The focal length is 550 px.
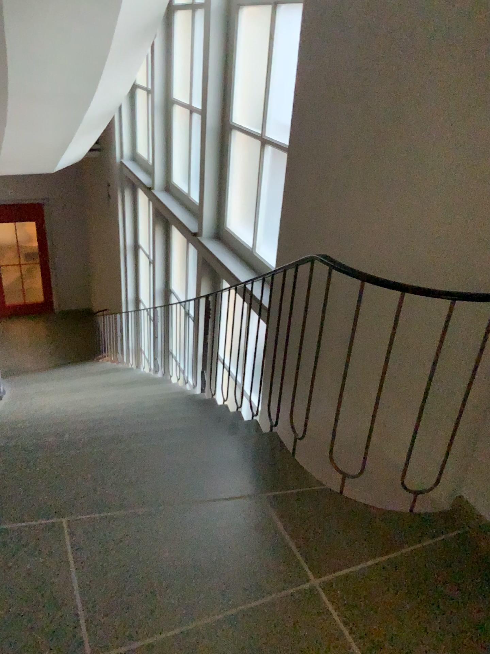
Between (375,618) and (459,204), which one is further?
(459,204)

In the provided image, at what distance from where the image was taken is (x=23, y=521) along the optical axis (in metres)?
1.92

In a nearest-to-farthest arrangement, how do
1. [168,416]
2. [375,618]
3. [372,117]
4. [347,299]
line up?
[375,618] < [372,117] < [347,299] < [168,416]

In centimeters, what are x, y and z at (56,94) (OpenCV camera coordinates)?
(-169, -203, 492)

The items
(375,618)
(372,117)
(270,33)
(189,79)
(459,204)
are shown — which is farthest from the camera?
(189,79)

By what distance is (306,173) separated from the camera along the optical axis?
9.66 feet

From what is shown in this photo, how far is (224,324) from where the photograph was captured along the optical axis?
3838 millimetres

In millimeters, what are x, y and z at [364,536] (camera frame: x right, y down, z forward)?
(437, 783, 1974)

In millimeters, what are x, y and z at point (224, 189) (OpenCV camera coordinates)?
(-168, -1130, 4719)

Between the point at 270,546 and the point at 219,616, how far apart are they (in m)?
0.31

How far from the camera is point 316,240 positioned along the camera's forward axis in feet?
9.50

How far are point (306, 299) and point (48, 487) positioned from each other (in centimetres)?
128

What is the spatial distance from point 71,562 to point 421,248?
1708mm

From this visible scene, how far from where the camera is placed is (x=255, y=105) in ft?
14.4

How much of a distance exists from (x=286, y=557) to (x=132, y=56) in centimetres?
420

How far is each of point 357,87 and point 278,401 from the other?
152cm

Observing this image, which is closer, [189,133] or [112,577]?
[112,577]

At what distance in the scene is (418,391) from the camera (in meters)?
2.27

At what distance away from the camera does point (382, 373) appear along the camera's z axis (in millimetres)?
2463

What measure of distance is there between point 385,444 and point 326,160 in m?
1.40

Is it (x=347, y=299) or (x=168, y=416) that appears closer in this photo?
(x=347, y=299)

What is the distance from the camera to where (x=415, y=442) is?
2232 mm

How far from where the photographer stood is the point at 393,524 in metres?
2.05
